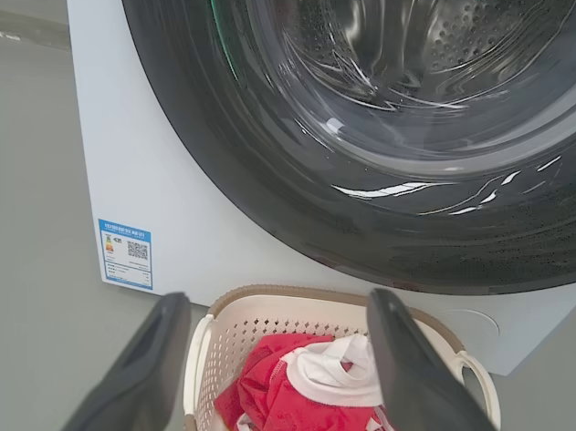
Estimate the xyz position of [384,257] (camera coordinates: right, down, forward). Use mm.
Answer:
(89, 39, 410)

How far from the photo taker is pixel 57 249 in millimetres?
674

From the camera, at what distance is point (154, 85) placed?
0.39 metres

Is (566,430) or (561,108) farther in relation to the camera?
(566,430)

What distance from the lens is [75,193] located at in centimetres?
77.2

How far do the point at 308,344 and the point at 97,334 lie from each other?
281 millimetres

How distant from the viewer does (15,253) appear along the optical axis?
651 mm

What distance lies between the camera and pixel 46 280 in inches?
24.63

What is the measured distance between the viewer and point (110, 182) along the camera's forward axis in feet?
1.65

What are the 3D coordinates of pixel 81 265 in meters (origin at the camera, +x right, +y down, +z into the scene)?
(-0.308, 0.076, 0.657)

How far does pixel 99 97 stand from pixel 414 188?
12.52 inches

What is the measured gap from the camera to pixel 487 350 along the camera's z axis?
588 millimetres

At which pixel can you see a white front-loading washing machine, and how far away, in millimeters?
[122,140], 466 millimeters

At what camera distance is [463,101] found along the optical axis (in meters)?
0.42

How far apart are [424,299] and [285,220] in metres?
0.23

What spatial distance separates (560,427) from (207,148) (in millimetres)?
592

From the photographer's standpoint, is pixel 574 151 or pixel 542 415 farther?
pixel 542 415
